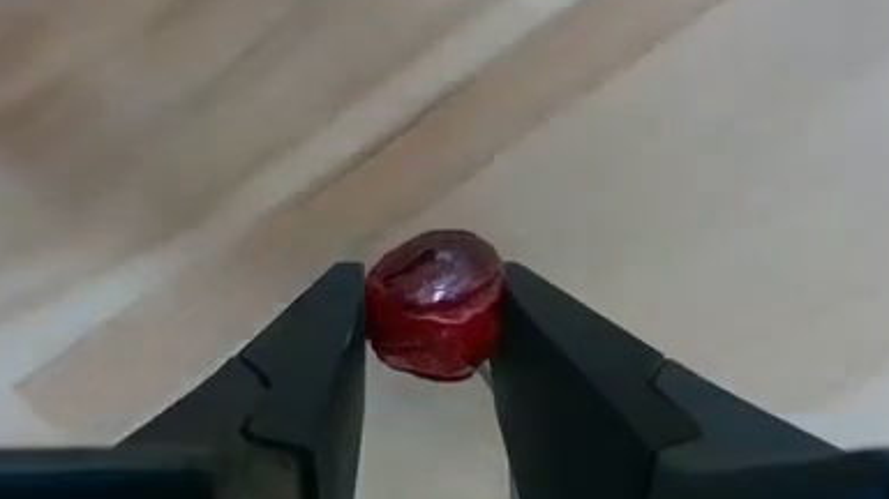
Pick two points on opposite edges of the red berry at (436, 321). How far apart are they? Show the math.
True size ~ 1.9 cm
Edge pixels: (436, 232), (436, 380)
Size in the image = 380 - 232 = 148 px
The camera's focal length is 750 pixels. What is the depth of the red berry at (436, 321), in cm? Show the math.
Distance from the camera = focal length * true size / size in the image = 750 * 1.9 / 148 = 9.6 cm
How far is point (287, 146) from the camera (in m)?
0.109
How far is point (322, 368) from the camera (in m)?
0.072
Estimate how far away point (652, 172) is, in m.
0.117
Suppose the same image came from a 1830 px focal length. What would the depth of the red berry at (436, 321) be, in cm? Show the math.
Distance from the camera = focal length * true size / size in the image = 1830 * 1.9 / 148 = 23.5 cm
